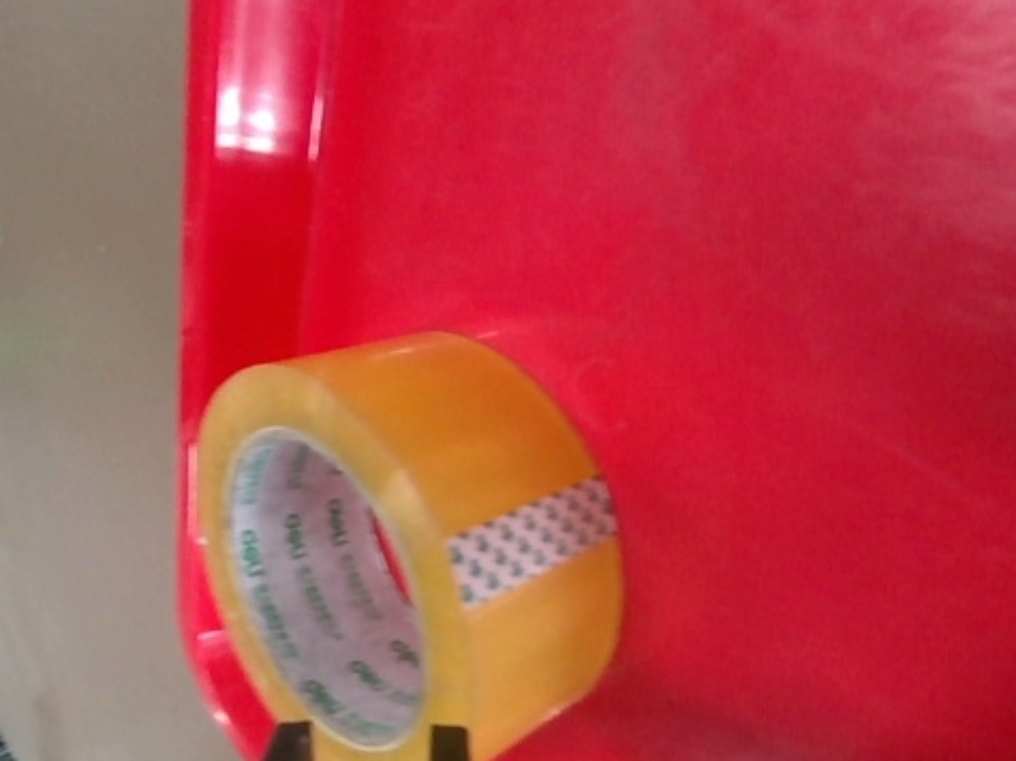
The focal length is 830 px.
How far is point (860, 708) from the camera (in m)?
0.15
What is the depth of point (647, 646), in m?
0.19
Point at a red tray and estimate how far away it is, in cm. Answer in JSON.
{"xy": [775, 210], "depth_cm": 14.1}
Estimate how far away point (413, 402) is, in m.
0.18
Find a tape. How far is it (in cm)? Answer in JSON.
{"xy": [409, 524], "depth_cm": 16.3}
